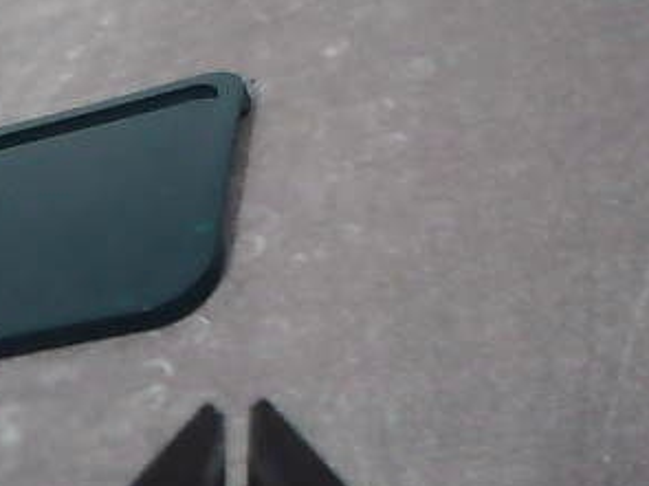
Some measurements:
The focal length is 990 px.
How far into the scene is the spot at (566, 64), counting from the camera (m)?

0.395m

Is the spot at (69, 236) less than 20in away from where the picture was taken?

yes

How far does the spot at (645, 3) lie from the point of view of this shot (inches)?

16.3in

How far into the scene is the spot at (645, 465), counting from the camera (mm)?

247mm

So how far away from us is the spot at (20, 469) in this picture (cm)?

30.0cm

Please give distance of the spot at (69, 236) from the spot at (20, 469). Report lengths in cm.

11.5cm

